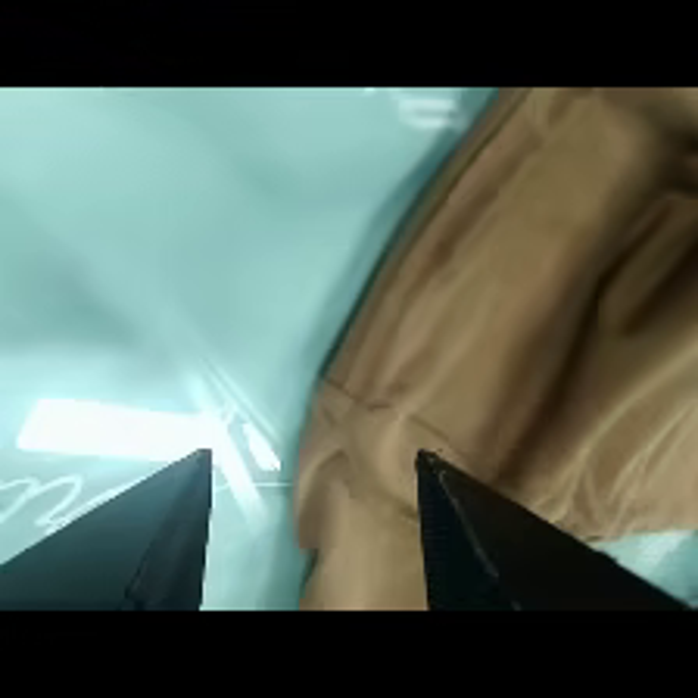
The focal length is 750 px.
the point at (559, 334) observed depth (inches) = 11
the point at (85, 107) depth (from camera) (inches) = 5
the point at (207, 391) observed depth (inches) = 8
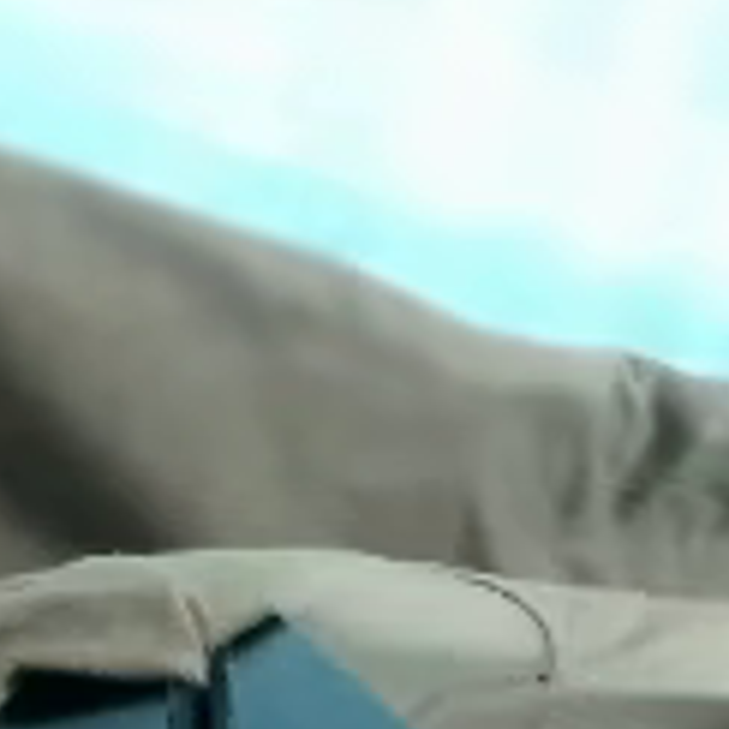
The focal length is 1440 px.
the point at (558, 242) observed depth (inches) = 15
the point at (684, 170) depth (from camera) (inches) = 17
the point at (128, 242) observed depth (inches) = 10
